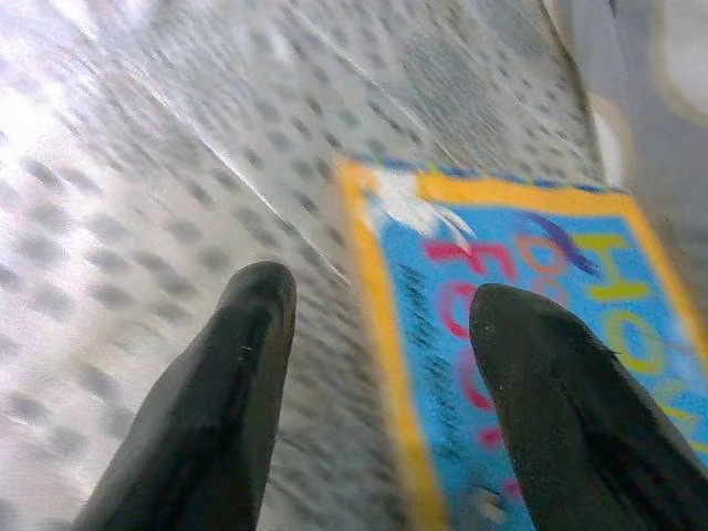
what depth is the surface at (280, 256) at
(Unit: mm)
155 mm

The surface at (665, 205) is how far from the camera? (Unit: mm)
247 mm

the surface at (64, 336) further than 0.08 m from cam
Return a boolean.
true

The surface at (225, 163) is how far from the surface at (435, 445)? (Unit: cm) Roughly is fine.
12 cm

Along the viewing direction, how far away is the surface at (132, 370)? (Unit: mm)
123 mm

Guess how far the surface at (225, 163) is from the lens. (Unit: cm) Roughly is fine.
17 cm

